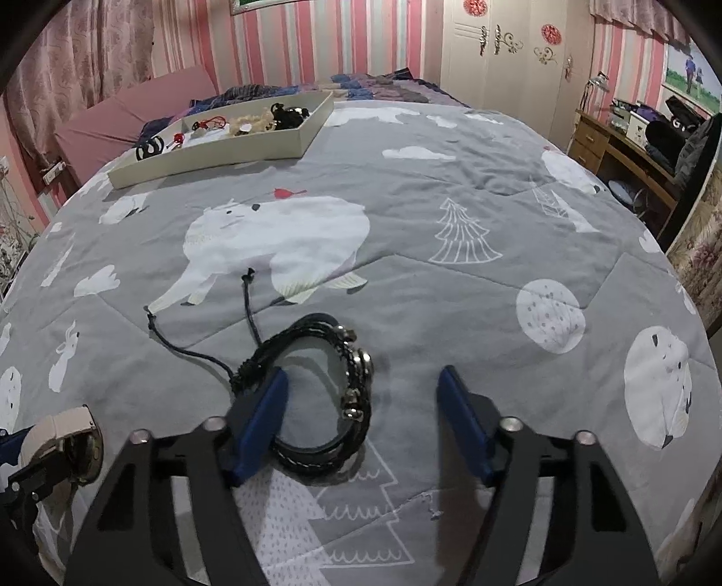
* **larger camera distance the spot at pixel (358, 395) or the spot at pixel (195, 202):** the spot at pixel (195, 202)
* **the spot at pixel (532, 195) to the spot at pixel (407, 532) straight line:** 29.5 cm
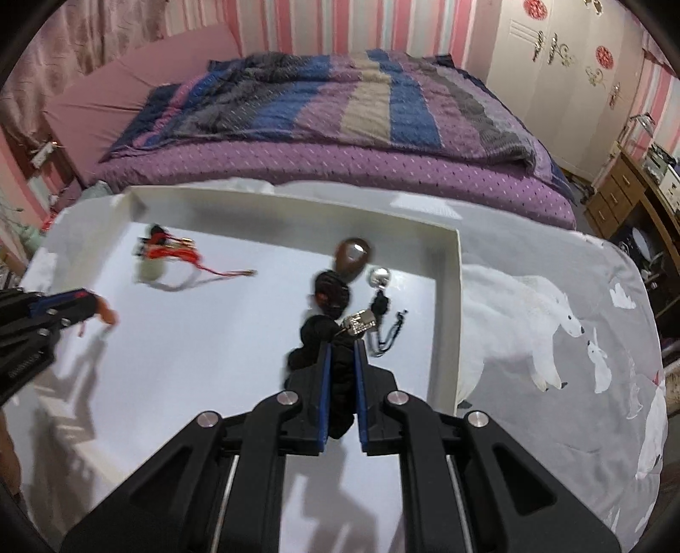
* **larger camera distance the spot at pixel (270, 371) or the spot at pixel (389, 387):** the spot at pixel (270, 371)
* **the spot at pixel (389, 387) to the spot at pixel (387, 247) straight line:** 12.8 cm
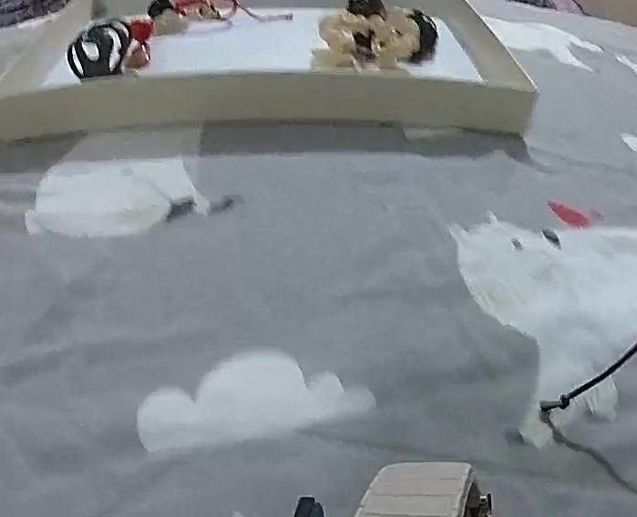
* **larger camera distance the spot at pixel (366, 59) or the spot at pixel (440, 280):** the spot at pixel (366, 59)
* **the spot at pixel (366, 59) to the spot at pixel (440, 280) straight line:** 18.7 cm
